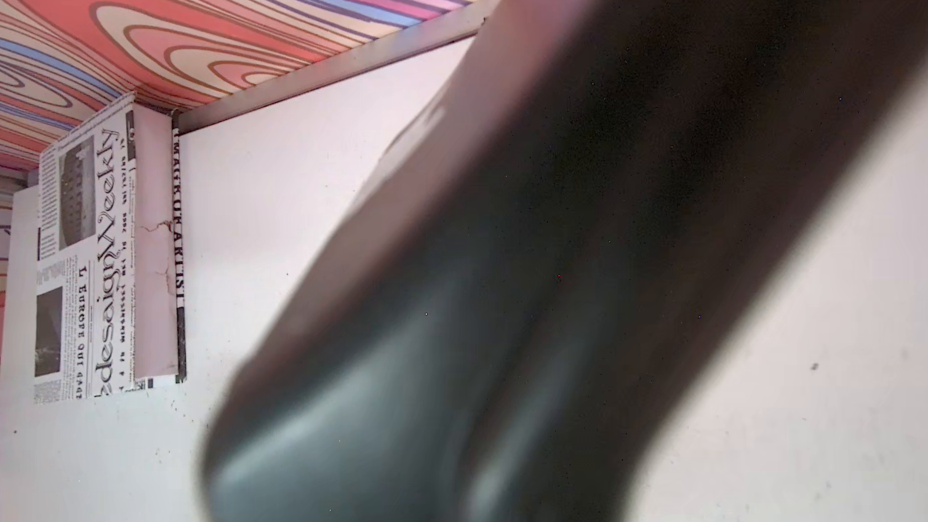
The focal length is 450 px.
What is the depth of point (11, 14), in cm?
33.9
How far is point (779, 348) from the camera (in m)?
0.22
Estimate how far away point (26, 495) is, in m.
0.52
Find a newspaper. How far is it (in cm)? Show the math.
Position in the image: (91, 161)
Opposite edges: (83, 123), (86, 397)
Size in the image = sqrt((86 - 83)**2 + (397 - 123)**2) = 274 px
Physical size ~ 25.1 cm
Distance from the camera = focal length * physical size / size in the image = 450 * 25.1 / 274 = 41.2 cm
